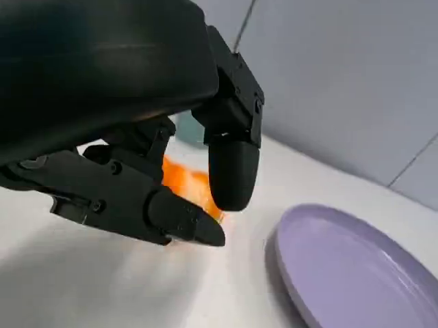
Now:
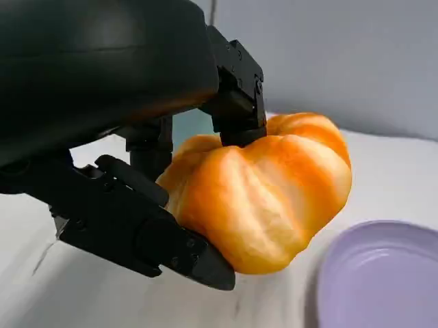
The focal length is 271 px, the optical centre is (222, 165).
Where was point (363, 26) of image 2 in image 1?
[345, 76]
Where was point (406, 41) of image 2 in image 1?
[374, 94]
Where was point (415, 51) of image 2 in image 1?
[380, 103]
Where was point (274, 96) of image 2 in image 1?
[268, 116]
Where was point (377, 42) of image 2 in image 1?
[353, 90]
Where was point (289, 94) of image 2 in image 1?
[281, 117]
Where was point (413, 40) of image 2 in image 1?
[378, 94]
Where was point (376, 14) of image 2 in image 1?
[355, 69]
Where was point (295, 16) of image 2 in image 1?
[297, 57]
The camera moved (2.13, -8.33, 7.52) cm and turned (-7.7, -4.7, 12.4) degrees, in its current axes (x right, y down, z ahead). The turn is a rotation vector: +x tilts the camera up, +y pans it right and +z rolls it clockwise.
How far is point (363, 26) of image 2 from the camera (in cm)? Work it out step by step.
In image 1: (345, 76)
Lens distortion: small
Without the rotation = (345, 76) rotated by (7.7, 4.7, -12.4) degrees = (353, -1)
Parallax in y = -1 − 26 = -27 px
Pixels from centre = -1 − 165 = -166 px
Depth = (focal length × move down − pixels from centre × move ahead) ÷ parallax = (271 × (-8.33) − (-166) × 7.52) ÷ (-27) = (-2257.43 − (-1248.32)) ÷ (-27) = -1009.11 ÷ (-27) = 37.4 cm
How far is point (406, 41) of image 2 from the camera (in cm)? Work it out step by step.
In image 1: (374, 94)
Lens distortion: small
Without the rotation = (374, 94) rotated by (7.7, 4.7, -12.4) degrees = (389, 11)
Parallax in y = 11 − 41 = -30 px
Pixels from centre = 11 − 165 = -154 px
Depth = (focal length × move down − pixels from centre × move ahead) ÷ parallax = (271 × (-8.33) − (-154) × 7.52) ÷ (-30) = (-2257.43 − (-1158.08)) ÷ (-30) = -1099.35 ÷ (-30) = 36.6 cm
